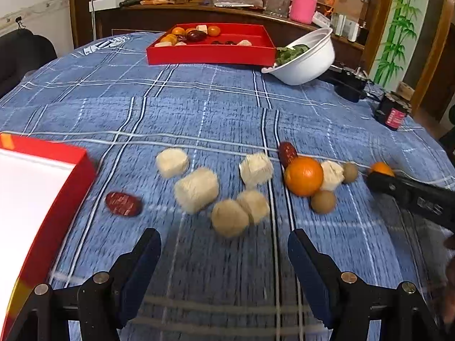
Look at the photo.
Q1. How much is the width of the beige rough chunk at <196, 190>?
A1. Something like 3.4 cm.

Q2. Which has the larger depth value, the large red-walled tray at <260, 53> or the beige rough chunk at <196, 190>?
A2. The large red-walled tray.

Q3. Report the point-to-point distance between the beige rough chunk at <196, 190> and the large red-walled tray at <260, 53>.
A3. About 30.5 cm apart.

